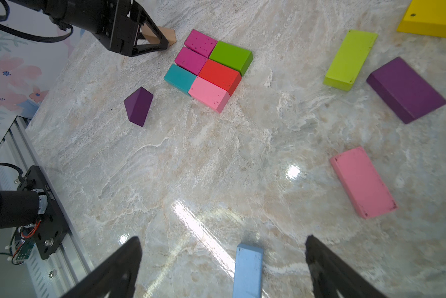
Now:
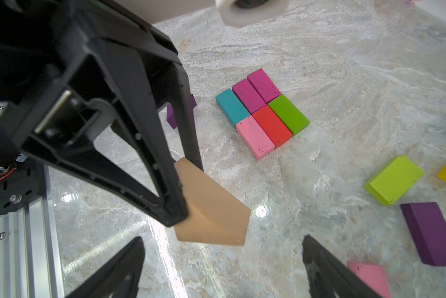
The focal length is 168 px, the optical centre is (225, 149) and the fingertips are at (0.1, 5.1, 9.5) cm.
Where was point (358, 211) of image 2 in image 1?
[326, 108]
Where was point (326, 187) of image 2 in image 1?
[288, 103]
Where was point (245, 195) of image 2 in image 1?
[218, 149]
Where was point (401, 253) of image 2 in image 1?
[380, 126]
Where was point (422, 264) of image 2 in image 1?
[406, 125]
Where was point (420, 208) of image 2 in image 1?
[383, 71]
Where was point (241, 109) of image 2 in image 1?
[188, 76]
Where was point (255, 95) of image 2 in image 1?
[195, 56]
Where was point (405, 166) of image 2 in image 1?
[356, 39]
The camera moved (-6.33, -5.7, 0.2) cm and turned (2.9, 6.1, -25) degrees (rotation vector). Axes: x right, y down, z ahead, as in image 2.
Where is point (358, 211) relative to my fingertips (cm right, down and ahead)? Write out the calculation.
Match in image 1: (326, 108)
Lens distortion: small, but non-square pixels can throw off triangulation
Estimated depth: about 21.1 cm
Right of the camera: about 16.8 cm
Down from the camera: about 7.3 cm
From the fingertips = (right, down, depth) - fingertips = (16.8, 7.3, 21.1) - (0.1, 5.1, 9.5) = (16.7, 2.2, 11.6) cm
Would closing now pinch that exact spot? no
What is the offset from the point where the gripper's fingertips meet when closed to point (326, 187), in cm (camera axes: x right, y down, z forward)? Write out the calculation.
Match in image 1: (288, 103)
Lens distortion: small, but non-square pixels can throw off triangulation
Estimated depth: about 22.5 cm
Right of the camera: about 13.5 cm
Down from the camera: about 4.7 cm
From the fingertips = (right, down, depth) - fingertips = (13.5, 4.7, 22.5) - (0.1, 5.1, 9.5) = (13.4, -0.4, 13.0) cm
Would closing now pinch that exact spot? no
